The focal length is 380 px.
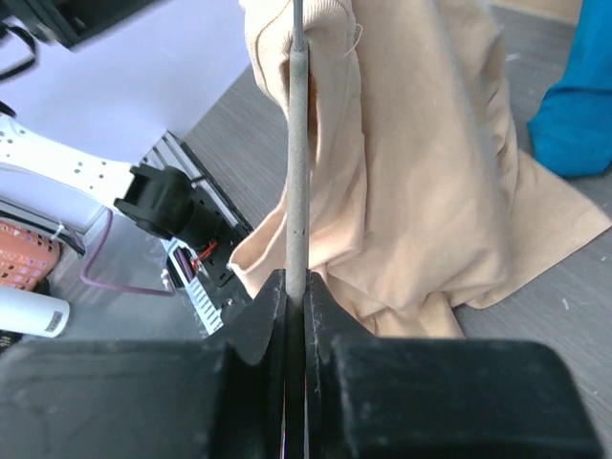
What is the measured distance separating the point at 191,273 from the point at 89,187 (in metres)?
0.192

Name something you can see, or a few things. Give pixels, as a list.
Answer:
- hanger (297,143)

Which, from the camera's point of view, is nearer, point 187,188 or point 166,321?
point 187,188

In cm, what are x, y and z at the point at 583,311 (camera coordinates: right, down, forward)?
(23.9, 6.6, 31.4)

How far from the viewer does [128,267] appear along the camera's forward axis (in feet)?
2.193

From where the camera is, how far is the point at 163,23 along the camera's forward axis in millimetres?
657

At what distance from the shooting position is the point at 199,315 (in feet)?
1.754

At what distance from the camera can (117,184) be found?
462 mm

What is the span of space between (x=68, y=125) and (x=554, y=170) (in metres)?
0.749

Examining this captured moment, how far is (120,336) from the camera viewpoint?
60.5 centimetres

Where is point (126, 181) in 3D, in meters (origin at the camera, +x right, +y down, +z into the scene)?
(-0.216, -0.065, 0.464)

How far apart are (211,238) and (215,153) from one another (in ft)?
0.626

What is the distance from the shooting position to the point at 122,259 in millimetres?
686

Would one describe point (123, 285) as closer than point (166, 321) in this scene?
No

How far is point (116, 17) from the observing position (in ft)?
0.744

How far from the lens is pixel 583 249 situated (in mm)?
331

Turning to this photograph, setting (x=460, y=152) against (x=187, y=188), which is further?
(x=187, y=188)

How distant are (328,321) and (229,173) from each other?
56.6 centimetres
